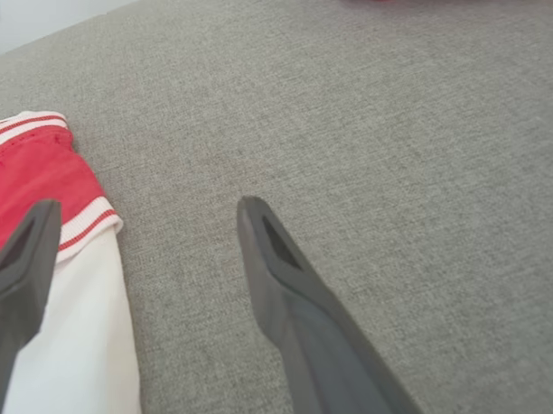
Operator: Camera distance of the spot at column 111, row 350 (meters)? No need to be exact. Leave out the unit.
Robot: 0.13
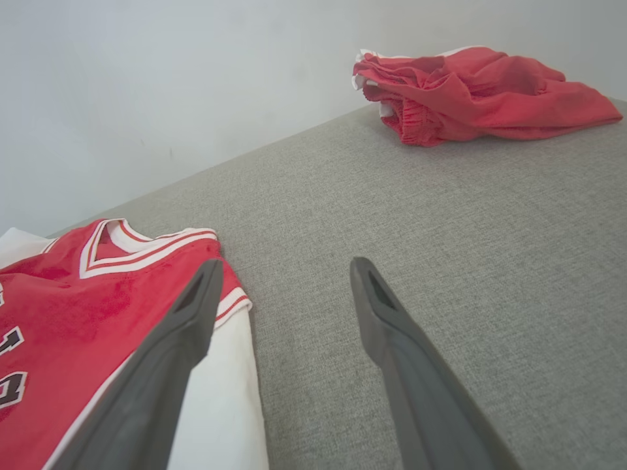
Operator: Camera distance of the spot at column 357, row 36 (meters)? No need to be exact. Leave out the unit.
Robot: 0.53
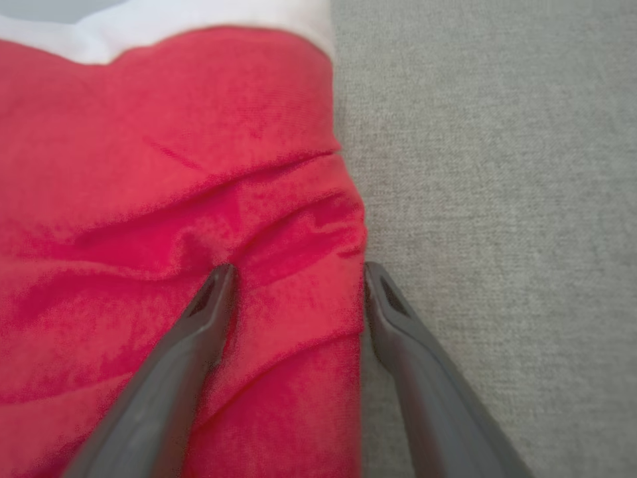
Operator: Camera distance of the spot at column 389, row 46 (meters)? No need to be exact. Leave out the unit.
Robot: 0.16
